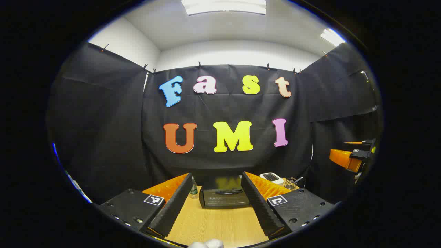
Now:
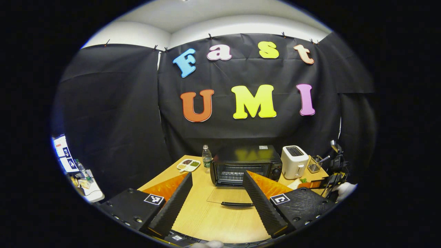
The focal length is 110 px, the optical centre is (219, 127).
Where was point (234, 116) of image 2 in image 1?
[215, 150]
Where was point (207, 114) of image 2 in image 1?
[189, 147]
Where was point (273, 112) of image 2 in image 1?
[250, 145]
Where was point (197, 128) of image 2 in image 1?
[179, 158]
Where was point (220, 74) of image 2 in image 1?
[203, 108]
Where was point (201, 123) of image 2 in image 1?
[183, 155]
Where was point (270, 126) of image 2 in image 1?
[247, 157]
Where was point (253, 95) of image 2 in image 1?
[233, 130]
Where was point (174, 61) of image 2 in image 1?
[160, 87]
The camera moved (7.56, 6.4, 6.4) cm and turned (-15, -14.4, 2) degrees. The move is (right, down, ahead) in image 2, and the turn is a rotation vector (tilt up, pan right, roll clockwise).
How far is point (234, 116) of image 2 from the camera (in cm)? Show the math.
Same point in image 1: (215, 150)
Lens distortion: small
Corrected for the turn = (215, 150) rotated by (15, 14.4, -2) degrees = (243, 121)
Shift in x = 243 − 234 = 9 px, too small to triangulate
Depth ≈ 83.5 cm
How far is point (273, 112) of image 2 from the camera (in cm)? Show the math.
Same point in image 1: (250, 145)
Lens distortion: too large to triangulate
Depth ≈ 76.1 cm
